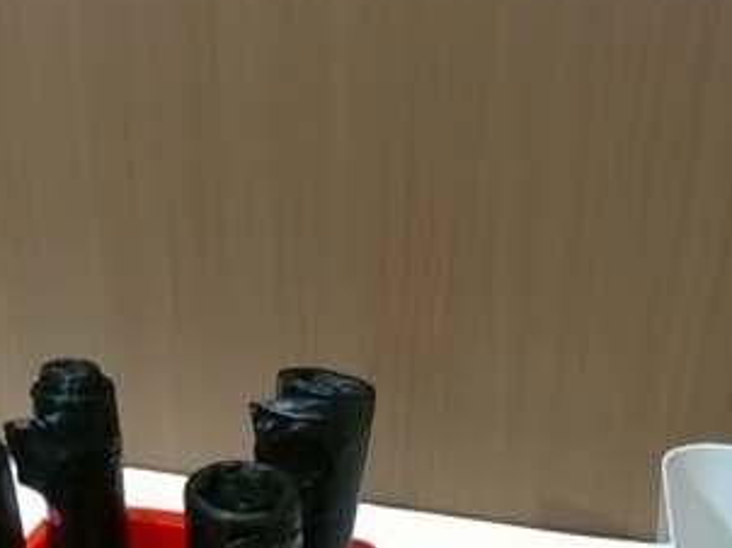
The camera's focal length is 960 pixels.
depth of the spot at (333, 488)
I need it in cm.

Around 42.0 centimetres.

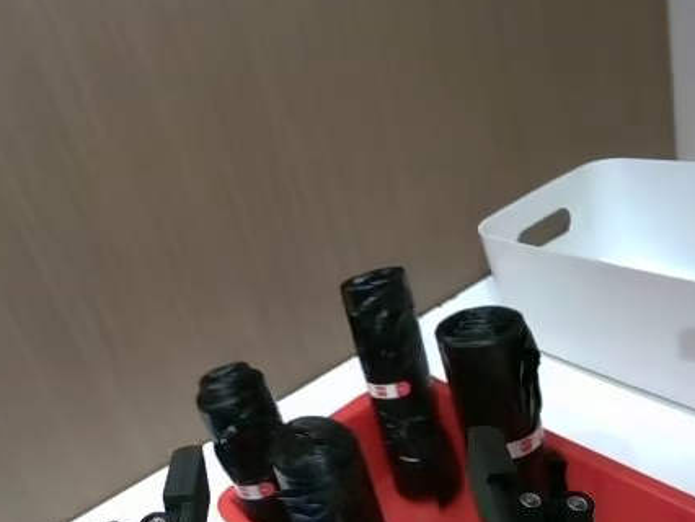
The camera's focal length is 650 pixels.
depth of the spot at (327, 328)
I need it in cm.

Around 63.6 centimetres.

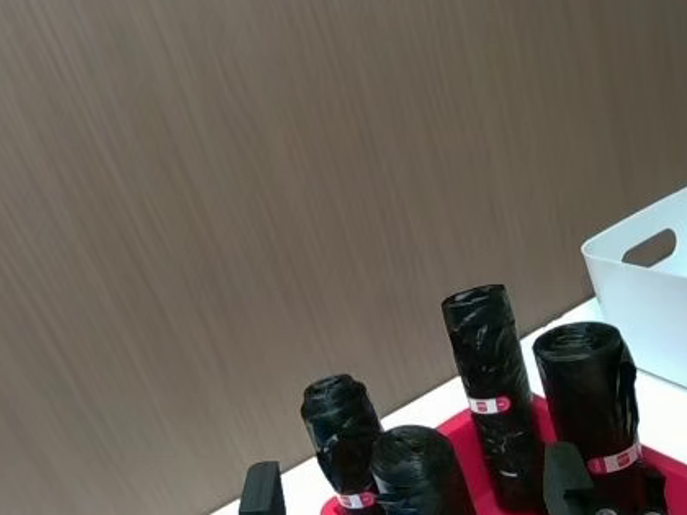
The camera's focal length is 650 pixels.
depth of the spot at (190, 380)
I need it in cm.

Around 54.9 centimetres.

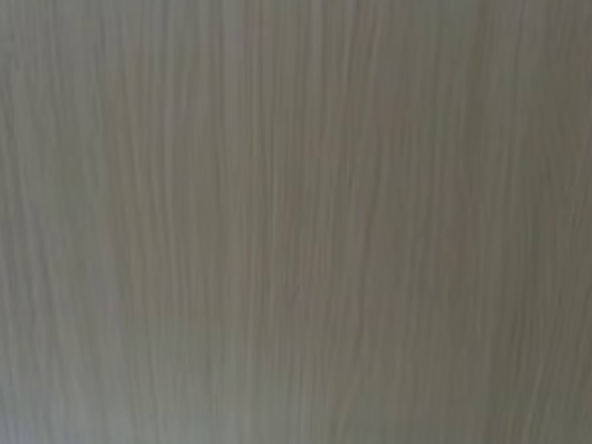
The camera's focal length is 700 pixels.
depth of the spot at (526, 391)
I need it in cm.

Around 39.7 centimetres.

